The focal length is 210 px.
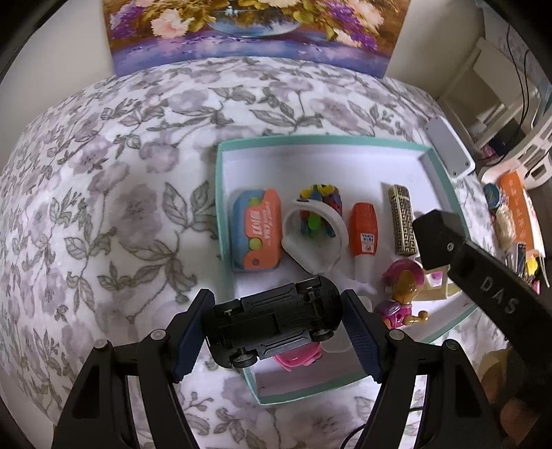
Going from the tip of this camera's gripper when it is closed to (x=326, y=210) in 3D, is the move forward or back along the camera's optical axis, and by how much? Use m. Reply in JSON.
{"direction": "forward", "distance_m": 0.020}

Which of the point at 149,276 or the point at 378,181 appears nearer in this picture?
the point at 149,276

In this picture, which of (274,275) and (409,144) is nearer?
(274,275)

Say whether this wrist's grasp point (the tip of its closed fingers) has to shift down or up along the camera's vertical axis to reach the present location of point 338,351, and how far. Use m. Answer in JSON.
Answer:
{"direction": "down", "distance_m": 0.045}

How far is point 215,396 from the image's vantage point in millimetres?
143

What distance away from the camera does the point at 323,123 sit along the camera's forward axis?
0.244 m

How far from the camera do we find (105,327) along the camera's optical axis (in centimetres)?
14.6

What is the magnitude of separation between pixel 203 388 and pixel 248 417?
4.9 centimetres

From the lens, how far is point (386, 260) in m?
0.193

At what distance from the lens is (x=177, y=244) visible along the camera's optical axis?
0.594 ft

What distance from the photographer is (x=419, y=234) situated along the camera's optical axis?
0.422 feet

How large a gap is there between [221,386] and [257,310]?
0.115 metres

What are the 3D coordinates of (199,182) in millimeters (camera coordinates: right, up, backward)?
(-77, 56, -202)

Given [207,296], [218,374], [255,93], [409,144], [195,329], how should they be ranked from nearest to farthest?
1. [195,329]
2. [207,296]
3. [218,374]
4. [409,144]
5. [255,93]

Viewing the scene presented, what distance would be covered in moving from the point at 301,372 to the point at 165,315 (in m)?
0.129

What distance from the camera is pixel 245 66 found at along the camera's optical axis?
10.89 inches

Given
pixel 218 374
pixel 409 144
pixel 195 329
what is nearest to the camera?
pixel 195 329

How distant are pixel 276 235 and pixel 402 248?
13.0 cm

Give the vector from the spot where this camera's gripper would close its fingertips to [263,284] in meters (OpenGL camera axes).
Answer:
(-0.010, -0.005, -0.046)

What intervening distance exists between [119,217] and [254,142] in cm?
16.2

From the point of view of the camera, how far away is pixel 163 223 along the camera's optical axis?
0.607 ft

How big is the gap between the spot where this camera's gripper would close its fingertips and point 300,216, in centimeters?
7.0

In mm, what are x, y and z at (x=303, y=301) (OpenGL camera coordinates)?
(14, -31, -99)

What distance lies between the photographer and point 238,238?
167mm

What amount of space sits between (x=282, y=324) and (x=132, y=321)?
0.504ft

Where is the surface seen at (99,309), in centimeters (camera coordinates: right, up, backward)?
(-17.9, -7.3, -15.1)

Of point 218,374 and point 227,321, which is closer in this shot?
point 227,321
